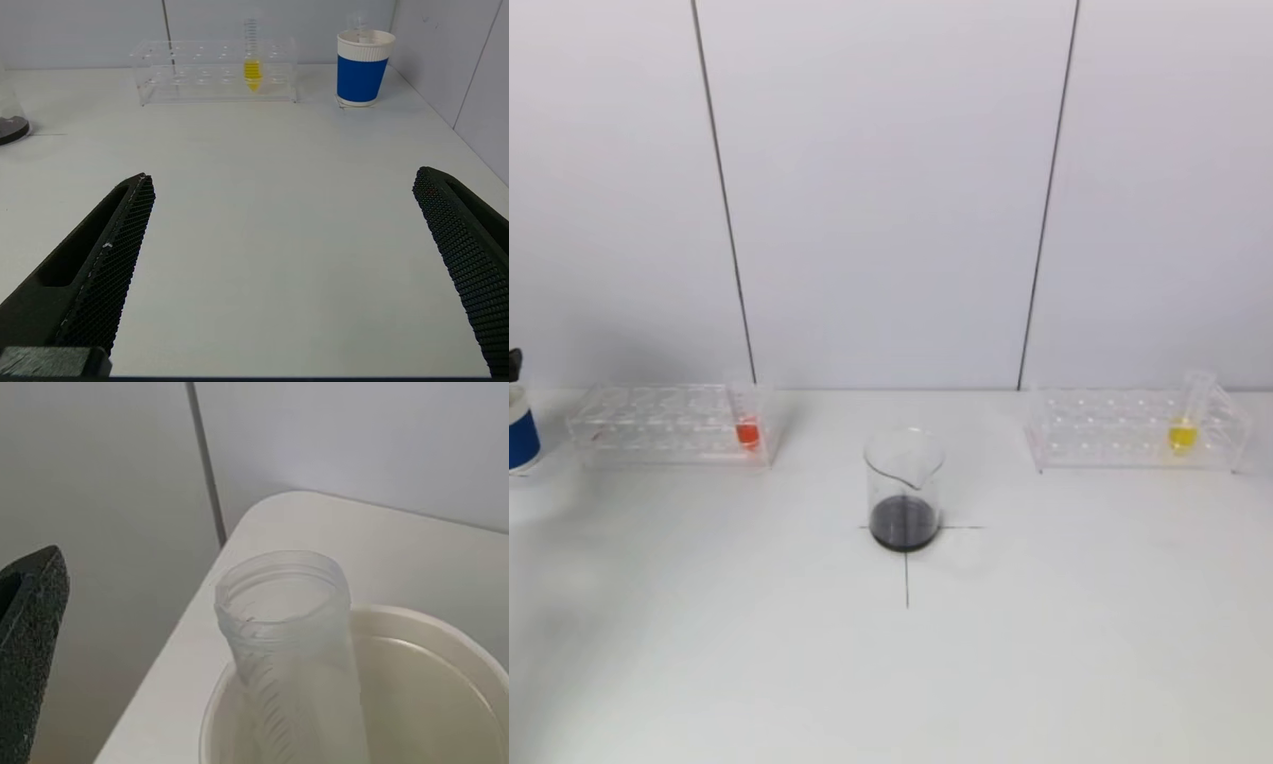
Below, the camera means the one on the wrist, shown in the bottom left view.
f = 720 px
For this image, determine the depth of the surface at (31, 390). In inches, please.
Its depth is about 15.9 in.
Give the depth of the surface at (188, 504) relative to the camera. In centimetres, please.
I'd estimate 41.5 cm.
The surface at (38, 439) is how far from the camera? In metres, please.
It's about 0.438 m away.
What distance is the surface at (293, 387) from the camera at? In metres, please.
I'd estimate 0.317 m.
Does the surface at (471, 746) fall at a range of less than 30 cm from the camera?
Yes
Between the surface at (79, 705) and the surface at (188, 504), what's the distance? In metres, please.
About 0.433 m.
